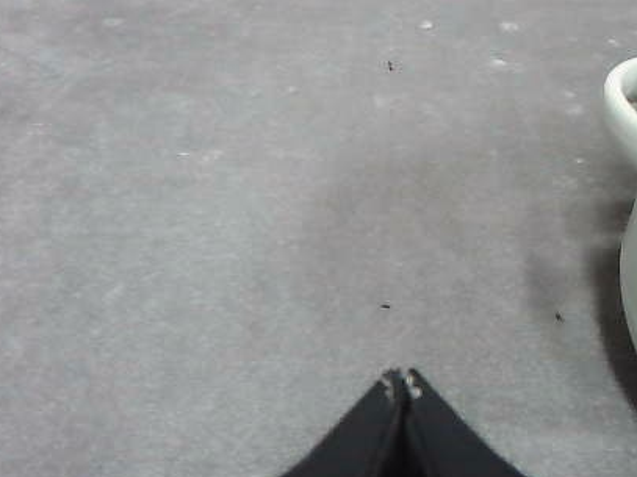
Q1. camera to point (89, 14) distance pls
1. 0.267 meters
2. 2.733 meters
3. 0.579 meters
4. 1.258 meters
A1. 3. 0.579 meters

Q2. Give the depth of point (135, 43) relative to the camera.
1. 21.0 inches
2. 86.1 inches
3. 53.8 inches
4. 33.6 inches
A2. 1. 21.0 inches

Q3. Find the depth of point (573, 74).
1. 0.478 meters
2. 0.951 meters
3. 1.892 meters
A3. 1. 0.478 meters

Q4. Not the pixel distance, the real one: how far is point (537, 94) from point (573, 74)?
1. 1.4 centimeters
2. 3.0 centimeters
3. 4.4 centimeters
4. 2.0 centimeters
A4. 3. 4.4 centimeters

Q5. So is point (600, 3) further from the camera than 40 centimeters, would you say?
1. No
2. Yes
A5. 2. Yes

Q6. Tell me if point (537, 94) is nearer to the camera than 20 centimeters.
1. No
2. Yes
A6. 1. No

